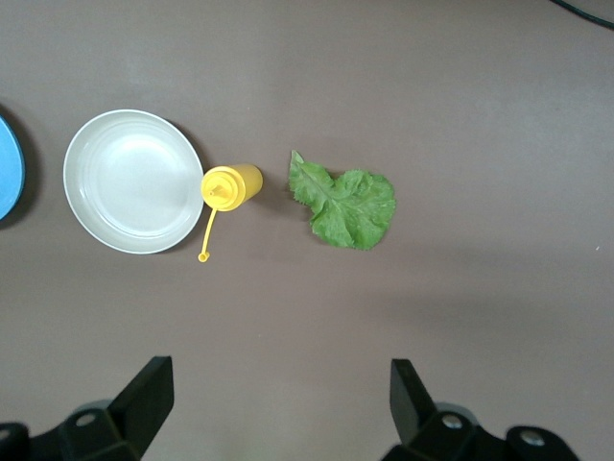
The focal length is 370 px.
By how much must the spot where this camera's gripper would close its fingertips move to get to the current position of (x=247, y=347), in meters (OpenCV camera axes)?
(-0.086, 0.121, 0.418)

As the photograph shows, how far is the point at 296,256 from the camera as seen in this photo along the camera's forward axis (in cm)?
54.8

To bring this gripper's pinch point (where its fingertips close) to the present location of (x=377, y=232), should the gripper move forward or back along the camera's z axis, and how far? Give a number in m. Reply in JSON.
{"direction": "forward", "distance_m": 0.361}

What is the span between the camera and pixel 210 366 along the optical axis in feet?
1.939

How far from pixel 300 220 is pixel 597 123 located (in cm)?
42.0

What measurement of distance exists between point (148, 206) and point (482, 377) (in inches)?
22.41

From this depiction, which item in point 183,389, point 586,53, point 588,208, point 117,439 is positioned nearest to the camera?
point 117,439

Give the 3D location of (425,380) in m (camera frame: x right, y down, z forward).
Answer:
(0.183, 0.234, 0.582)

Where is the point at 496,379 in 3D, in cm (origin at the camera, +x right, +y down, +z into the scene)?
(29.3, 23.1, 57.6)

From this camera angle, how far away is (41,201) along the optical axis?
543 mm

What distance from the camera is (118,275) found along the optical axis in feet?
1.848

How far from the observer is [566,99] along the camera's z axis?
0.487 meters

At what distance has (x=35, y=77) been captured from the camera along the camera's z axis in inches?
19.95

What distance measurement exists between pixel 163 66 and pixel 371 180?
12.65 inches

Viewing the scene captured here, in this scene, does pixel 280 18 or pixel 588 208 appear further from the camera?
pixel 588 208

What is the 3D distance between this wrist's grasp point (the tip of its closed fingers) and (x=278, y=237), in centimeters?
38.3

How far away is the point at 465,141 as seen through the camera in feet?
1.652

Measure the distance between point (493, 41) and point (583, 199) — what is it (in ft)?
0.821

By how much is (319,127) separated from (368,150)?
0.243 ft

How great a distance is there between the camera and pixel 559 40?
0.473m

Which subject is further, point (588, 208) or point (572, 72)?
point (588, 208)

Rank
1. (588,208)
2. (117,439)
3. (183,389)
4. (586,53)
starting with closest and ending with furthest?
(117,439), (586,53), (588,208), (183,389)

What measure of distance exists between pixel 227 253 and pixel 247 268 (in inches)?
1.43

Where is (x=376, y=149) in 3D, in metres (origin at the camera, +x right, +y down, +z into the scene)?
(0.092, -0.114, 0.511)

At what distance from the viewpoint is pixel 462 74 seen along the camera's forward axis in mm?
486

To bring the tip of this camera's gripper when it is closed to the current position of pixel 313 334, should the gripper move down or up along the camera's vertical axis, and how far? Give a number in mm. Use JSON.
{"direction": "down", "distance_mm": 98}

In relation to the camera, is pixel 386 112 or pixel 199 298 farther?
pixel 199 298
